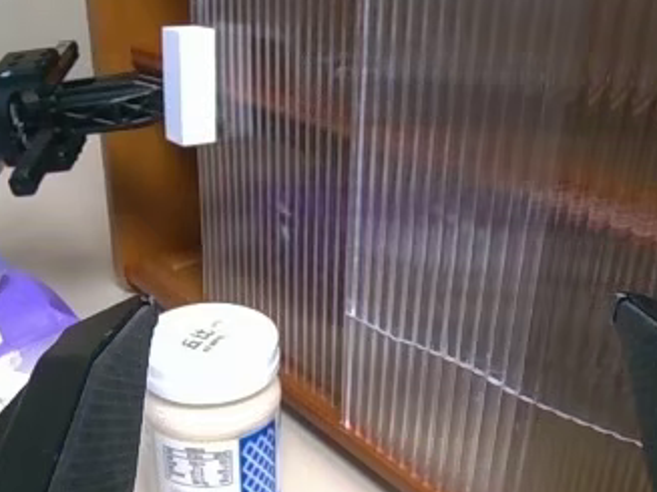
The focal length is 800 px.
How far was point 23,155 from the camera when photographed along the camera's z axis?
400 mm

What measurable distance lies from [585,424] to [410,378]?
0.074 metres

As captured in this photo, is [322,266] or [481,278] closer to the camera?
[481,278]

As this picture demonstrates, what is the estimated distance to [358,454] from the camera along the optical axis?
13.02 inches

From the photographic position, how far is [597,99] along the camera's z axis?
0.221 m

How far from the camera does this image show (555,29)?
0.741 feet

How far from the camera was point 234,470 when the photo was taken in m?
0.279

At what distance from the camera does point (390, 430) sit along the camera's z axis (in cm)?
31.9

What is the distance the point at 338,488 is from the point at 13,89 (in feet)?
0.812

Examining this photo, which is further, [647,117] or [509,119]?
[509,119]

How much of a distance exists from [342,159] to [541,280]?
92 mm

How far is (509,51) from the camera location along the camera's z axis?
0.782 ft

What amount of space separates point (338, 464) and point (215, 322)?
9.7 cm

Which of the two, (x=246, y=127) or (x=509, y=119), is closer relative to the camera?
(x=509, y=119)

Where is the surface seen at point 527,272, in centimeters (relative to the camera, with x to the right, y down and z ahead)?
(6.3, 0.8, 25.3)

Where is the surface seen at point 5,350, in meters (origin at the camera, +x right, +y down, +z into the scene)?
(-0.141, 0.046, 0.343)

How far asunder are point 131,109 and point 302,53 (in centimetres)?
12.6

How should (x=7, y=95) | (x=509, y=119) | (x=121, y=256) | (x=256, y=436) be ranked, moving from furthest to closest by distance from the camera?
(x=121, y=256)
(x=7, y=95)
(x=256, y=436)
(x=509, y=119)

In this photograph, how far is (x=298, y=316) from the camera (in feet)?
1.149

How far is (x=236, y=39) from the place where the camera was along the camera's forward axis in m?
0.337

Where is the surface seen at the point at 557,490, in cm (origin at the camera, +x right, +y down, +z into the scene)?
(7.7, 8.2, 26.3)

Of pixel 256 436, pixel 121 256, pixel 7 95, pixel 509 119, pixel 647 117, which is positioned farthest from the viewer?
pixel 121 256

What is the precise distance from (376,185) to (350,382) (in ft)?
0.292
